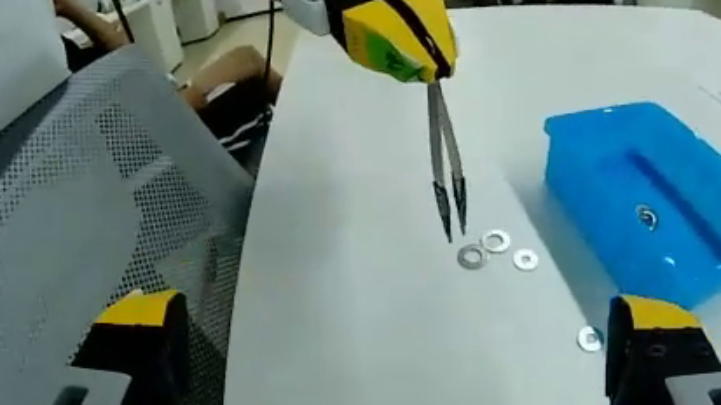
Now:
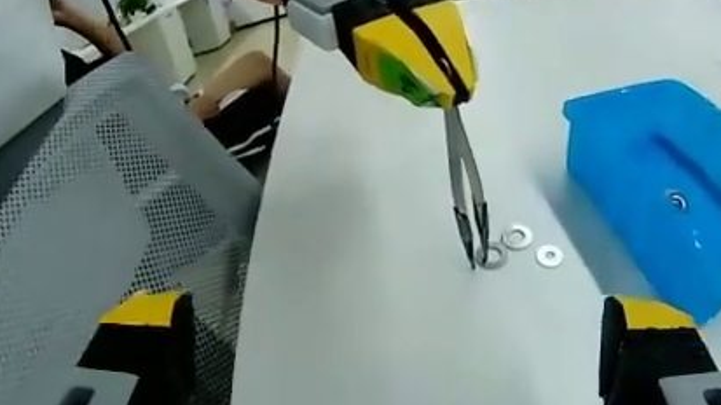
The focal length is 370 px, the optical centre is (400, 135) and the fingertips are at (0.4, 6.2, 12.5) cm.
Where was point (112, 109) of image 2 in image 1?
[111, 99]
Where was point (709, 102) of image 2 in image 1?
[685, 125]
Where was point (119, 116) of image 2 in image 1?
[119, 105]
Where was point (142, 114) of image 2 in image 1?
[139, 104]
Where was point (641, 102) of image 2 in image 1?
[620, 121]
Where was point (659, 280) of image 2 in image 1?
[628, 287]
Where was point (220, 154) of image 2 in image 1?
[213, 145]
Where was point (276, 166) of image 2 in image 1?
[267, 159]
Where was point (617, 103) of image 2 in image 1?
[597, 122]
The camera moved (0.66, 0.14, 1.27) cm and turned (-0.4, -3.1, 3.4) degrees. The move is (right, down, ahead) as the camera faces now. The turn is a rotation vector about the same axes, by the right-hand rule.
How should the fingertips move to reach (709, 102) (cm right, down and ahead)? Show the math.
In image 1: (685, 125)
Lens distortion: too large to triangulate
Depth by eye ≈ 19.9 cm
Right of the camera ≈ 22.5 cm
Down from the camera ≈ -2.4 cm
From the fingertips = (right, down, depth) - fingertips = (22.5, -2.4, 19.9) - (0.4, 6.2, 12.5) = (22.1, -8.6, 7.4) cm
Is that point where the fingertips would close? no
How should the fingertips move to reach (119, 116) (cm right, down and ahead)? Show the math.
In image 1: (119, 105)
Lens distortion: noticeable, but triangulation still works here
Corrected for the turn = (119, 105) rotated by (0.4, 3.1, -3.4) degrees = (148, 119)
Shift in x = 148 - 119 = 29 px
Pixels from centre = 148 - 400 = -252 px
Depth = (focal length × move right - pixels from centre × move ahead) / shift = (370 × 0.66 - (-252) × 1.27) / 29 = (244.2 - (-320.04)) / 29 = 564.24 / 29 = 19.5 cm
Right of the camera ≈ -18.8 cm
Down from the camera ≈ -1.3 cm
From the fingertips = (right, down, depth) - fingertips = (-18.8, -1.3, 19.5) - (0.4, 6.2, 12.5) = (-19.2, -7.5, 7.0) cm
Is that point where the fingertips would close? no
